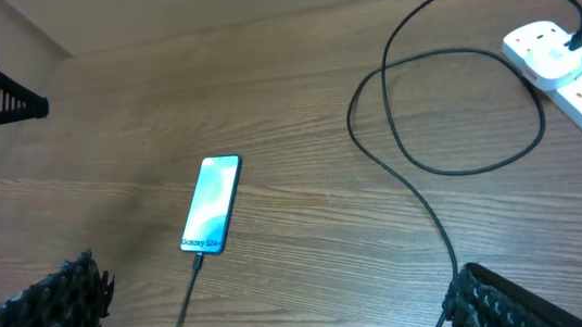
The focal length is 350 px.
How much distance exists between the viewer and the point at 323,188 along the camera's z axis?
49.7cm

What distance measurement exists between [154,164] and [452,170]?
0.50 m

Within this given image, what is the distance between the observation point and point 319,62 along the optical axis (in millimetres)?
607

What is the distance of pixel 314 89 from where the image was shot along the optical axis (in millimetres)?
584

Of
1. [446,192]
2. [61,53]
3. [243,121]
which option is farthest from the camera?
[61,53]

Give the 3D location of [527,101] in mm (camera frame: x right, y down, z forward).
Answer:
(299, -78, 444)

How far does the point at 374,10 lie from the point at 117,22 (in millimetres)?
597

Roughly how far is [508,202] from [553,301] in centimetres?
10.5

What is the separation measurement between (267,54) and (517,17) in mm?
408

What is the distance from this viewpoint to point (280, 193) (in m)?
0.52

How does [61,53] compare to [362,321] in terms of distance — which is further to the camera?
[61,53]

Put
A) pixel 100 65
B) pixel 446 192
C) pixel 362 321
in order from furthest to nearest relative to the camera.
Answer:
pixel 100 65, pixel 446 192, pixel 362 321

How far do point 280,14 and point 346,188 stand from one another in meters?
0.42

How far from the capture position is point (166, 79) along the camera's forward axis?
2.472 ft

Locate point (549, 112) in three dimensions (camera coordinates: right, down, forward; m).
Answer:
(0.316, -0.062, 0.428)

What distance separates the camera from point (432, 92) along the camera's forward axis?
19.65 inches

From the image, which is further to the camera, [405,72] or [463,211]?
[405,72]

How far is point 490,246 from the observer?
0.39 m

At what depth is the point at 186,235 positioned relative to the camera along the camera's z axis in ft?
1.77

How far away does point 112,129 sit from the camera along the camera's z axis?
74.6 centimetres

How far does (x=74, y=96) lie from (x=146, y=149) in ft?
1.19

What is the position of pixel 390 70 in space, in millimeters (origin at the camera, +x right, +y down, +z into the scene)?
(154, -145, 544)

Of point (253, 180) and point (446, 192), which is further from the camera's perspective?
point (253, 180)
